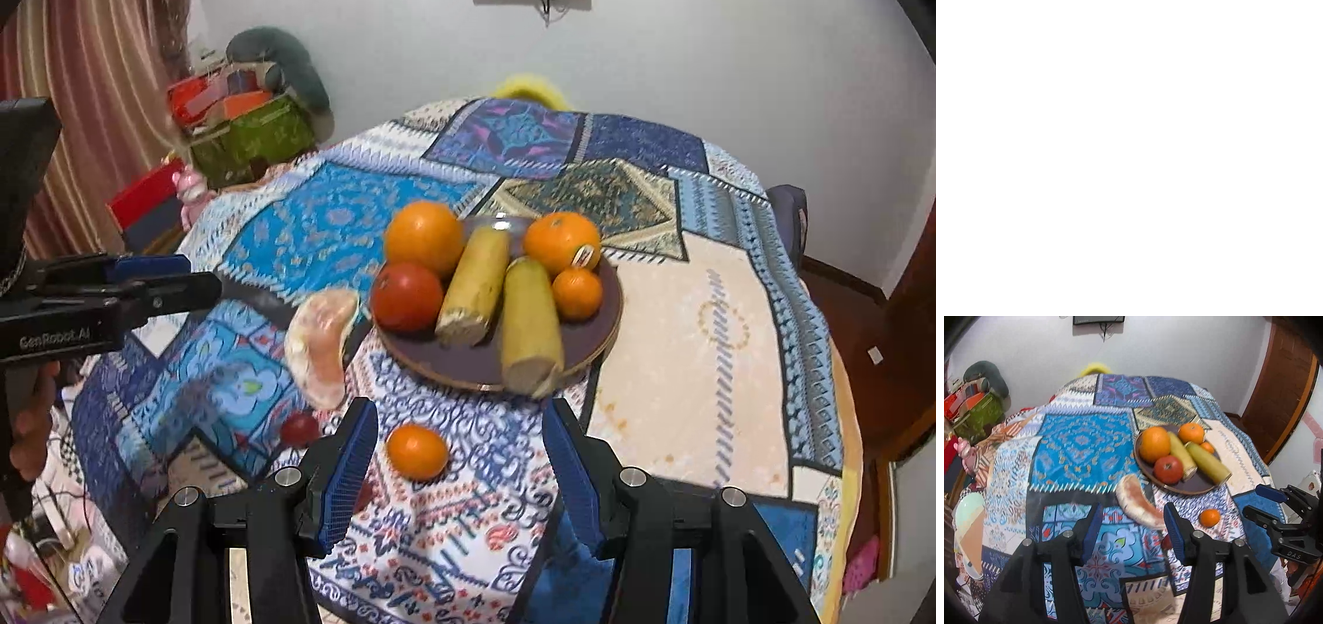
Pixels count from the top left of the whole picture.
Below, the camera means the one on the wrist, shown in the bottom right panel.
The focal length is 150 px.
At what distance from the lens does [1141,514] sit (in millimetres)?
201

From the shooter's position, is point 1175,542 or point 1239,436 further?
point 1239,436

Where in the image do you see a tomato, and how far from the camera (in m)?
(1168,469), 0.223 m

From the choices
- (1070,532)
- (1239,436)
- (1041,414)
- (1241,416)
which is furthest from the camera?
(1241,416)

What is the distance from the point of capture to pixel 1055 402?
37.1 centimetres

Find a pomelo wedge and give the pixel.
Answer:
(1136, 503)

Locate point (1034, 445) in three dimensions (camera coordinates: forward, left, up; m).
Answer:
(0.247, 0.205, 0.048)

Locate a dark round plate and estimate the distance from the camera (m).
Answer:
(1200,482), 0.260 m

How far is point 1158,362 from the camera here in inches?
42.53

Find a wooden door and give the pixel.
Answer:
(1282, 394)

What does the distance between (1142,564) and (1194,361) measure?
1656mm

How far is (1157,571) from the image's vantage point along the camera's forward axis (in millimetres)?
161

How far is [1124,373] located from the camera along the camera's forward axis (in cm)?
112.4

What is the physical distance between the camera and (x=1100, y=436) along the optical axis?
0.32 metres

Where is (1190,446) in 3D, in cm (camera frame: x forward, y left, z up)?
(28.0, -11.7, 4.5)

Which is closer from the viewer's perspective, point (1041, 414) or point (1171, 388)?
point (1041, 414)

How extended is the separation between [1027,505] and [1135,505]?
0.613ft

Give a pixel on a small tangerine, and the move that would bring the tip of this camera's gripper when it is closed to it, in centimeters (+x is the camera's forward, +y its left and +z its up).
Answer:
(1207, 447), offset (15.1, -15.8, 8.2)

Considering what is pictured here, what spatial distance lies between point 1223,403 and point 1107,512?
212.8 centimetres

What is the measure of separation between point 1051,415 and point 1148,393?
358 mm

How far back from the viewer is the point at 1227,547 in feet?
0.20

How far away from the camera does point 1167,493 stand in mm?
247

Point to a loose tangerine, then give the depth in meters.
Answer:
[1209, 517], 0.199 meters
